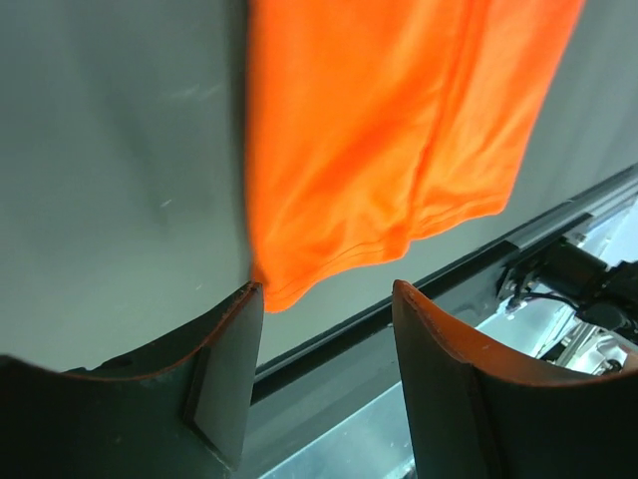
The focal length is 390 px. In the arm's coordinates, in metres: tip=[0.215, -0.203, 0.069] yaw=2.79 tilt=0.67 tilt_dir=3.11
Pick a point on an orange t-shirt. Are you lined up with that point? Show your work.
Orange t-shirt: pixel (389, 131)
Where the gripper would land if lowered vertically: (264, 229)
Gap right in the picture ≈ 0.073 m
Gap up in the picture ≈ 0.030 m
Picture right, in the arm's axes = (cos(yaw), sin(yaw)) = (cos(2.79), sin(2.79)) = (-0.939, 0.344)
Picture up, in the arm's axes = (-sin(yaw), cos(yaw)) = (-0.344, -0.939)
Move = gap right × picture right + gap up × picture up = 0.073 × (-0.939, 0.344) + 0.030 × (-0.344, -0.939) = (-0.079, -0.003) m
Goal = tip + move = (0.215, -0.203) + (-0.079, -0.003) = (0.136, -0.206) m
Length of the move = √((-0.079)² + (-0.003)²) = 0.079 m
Lined up (within 0.02 m)? 0.079 ≥ 0.02, so no
